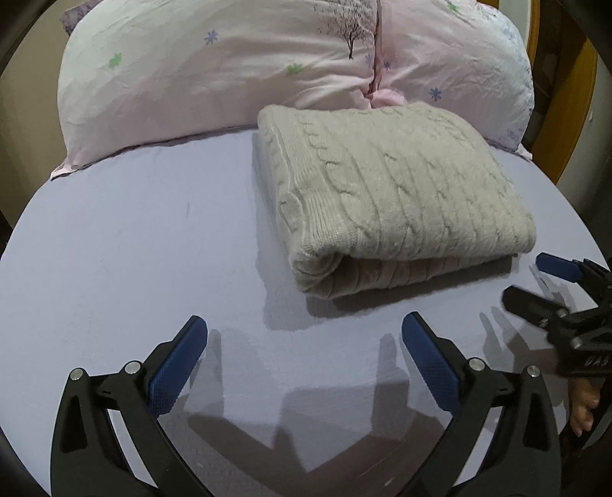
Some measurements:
The camera is separated from the spot at (281, 437) by 3.3 inches.
The image puts the spot at (303, 362) at a depth of 4.2 inches.
In this photo, of the spot at (183, 330) and the spot at (339, 68), the more distant one is the spot at (339, 68).
From where the picture was taken, the spot at (214, 427) is about 3.3 inches away.
From the viewpoint of this photo, the spot at (484, 118) is 11.8 inches away.
The camera is separated from the spot at (329, 93) by 10.2 inches.
